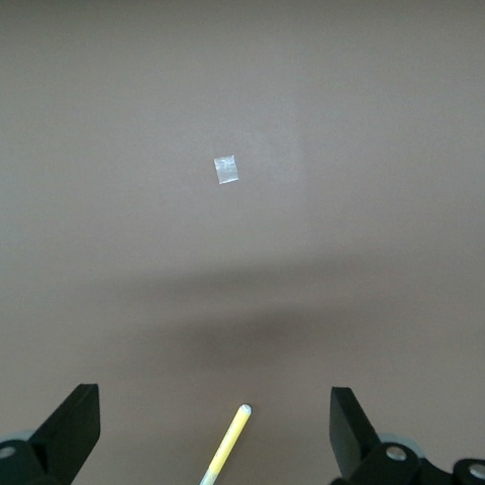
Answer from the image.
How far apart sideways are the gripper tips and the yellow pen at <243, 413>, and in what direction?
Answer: 1.3 centimeters to the right
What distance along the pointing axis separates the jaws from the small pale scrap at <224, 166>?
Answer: roughly 31.4 centimeters
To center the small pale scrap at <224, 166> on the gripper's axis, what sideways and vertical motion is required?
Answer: 0.9 centimeters to the left, 13.1 centimeters up
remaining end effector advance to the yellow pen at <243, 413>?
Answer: roughly 31.3 centimeters
